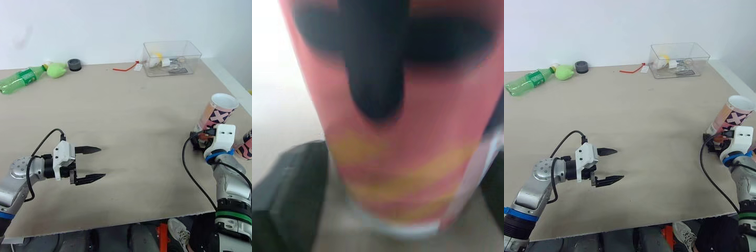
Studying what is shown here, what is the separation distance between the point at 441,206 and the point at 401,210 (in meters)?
0.012

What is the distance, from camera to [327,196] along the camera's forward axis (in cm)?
8.4

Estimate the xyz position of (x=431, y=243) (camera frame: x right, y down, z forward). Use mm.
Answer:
(19, 41, 70)

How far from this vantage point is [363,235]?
0.073 metres

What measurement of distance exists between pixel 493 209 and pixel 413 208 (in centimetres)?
3.0

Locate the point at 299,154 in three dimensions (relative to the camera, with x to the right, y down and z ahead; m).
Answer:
(-0.027, 0.010, 0.070)

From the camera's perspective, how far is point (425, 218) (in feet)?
0.212

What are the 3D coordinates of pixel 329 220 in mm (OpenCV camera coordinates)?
(-19, 36, 78)

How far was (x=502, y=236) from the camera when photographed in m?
0.072

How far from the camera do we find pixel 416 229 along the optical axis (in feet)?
0.226

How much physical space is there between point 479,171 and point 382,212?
34 mm

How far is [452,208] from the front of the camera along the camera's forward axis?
0.219 ft

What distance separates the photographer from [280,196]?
0.181ft

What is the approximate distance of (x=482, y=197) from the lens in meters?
0.077

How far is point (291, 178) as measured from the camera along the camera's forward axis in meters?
0.060

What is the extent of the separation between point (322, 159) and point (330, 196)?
1.9cm
